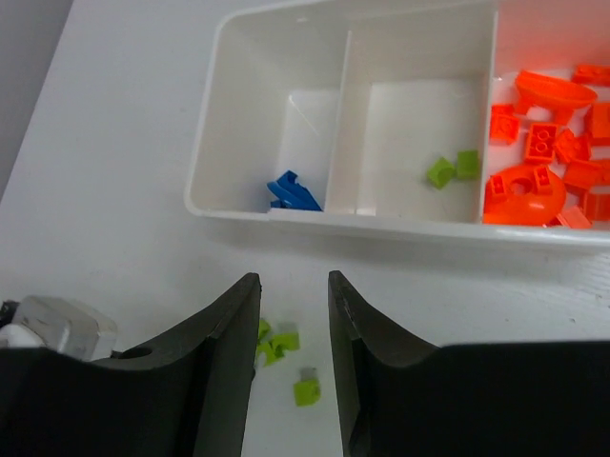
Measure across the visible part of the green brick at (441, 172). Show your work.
Actual size ≈ 1.7 cm
Edge pixels: (431, 183), (450, 164)
Apparent size = sqrt((450 - 431)^2 + (183 - 164)^2) = 27 px
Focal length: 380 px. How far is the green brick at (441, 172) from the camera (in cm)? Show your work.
Distance from the camera = focal length * actual size / apparent size = 380 * 1.7 / 27 = 23.9 cm
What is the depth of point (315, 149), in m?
0.31
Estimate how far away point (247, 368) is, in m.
0.12
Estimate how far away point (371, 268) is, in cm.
28.2
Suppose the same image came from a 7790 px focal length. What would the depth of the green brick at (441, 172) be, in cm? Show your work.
Distance from the camera = focal length * actual size / apparent size = 7790 * 1.7 / 27 = 490.5 cm
